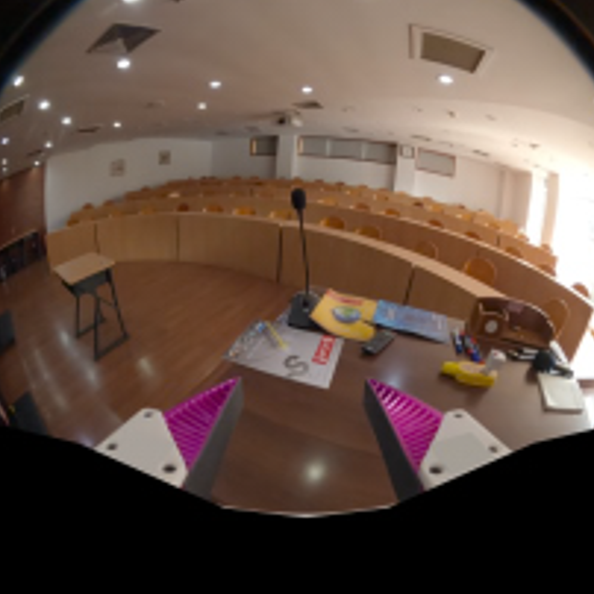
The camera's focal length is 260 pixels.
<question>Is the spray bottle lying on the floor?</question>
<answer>No, the spray bottle is on the desk, not on the floor.</answer>
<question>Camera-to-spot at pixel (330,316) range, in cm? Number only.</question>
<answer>84</answer>
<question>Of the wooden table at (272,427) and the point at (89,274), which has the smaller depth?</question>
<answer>wooden table</answer>
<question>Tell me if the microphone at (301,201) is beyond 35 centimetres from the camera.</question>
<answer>Yes</answer>
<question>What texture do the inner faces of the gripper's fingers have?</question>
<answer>Ridged</answer>
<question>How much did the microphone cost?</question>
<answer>Can't tell from the photo</answer>
